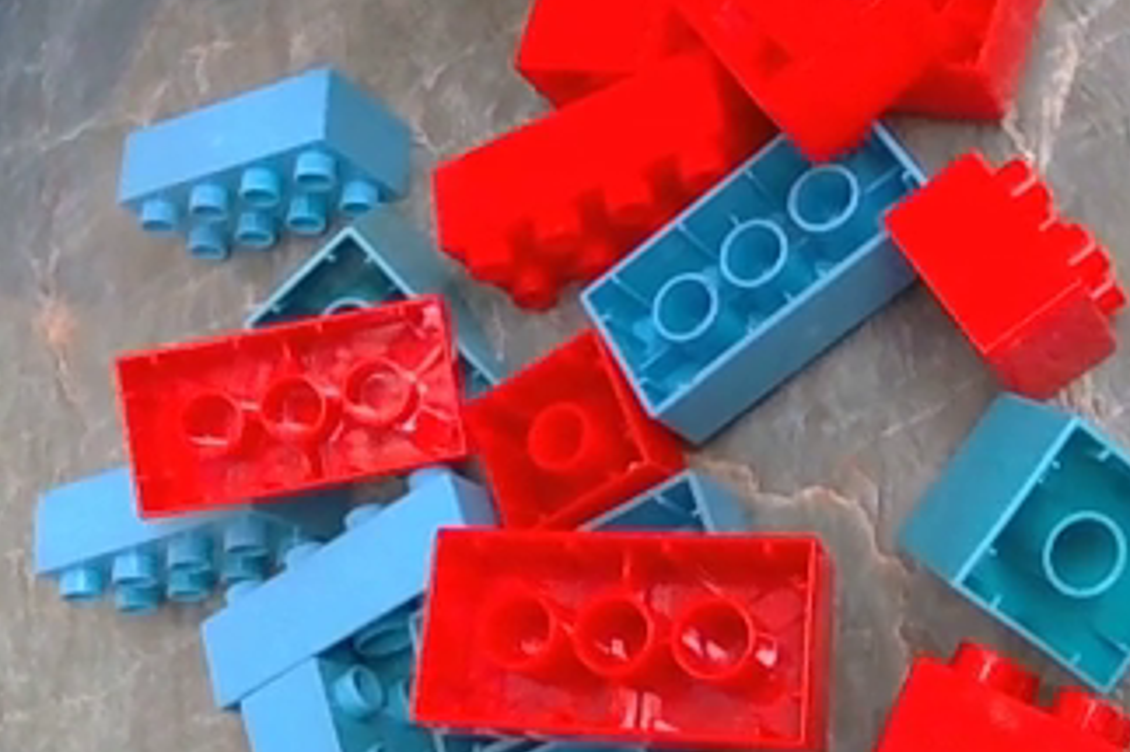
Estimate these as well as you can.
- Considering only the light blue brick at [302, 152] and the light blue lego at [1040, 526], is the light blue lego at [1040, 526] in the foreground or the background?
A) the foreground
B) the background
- A) the foreground
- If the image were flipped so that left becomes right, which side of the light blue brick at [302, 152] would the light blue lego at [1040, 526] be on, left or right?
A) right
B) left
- B) left
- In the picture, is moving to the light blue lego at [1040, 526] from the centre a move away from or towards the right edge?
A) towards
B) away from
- A) towards
